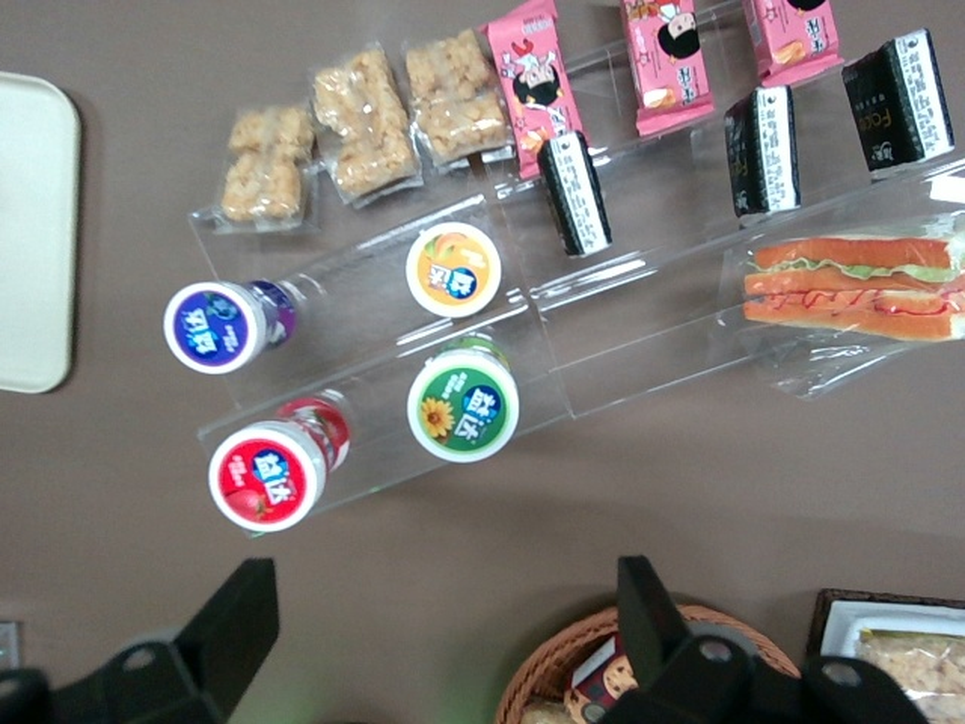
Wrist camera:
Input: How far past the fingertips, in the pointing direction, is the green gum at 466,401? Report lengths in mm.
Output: 132 mm.
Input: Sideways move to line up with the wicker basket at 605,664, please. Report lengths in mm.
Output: Right 105 mm.
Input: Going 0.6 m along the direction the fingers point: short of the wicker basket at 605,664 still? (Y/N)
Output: N.
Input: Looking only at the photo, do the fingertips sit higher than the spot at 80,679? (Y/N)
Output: Y.
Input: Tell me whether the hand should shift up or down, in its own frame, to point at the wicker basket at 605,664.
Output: Down.
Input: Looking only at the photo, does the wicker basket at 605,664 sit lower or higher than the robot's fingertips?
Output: Lower.
